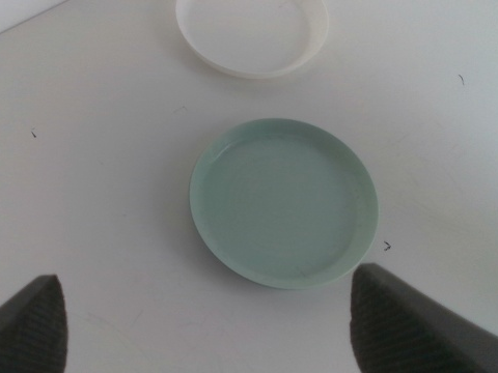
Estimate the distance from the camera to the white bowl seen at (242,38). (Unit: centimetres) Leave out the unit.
61.8
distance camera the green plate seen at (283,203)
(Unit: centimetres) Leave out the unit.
48.7
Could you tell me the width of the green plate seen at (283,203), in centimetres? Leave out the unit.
18.4
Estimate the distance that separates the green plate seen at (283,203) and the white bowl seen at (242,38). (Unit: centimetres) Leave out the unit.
25.1
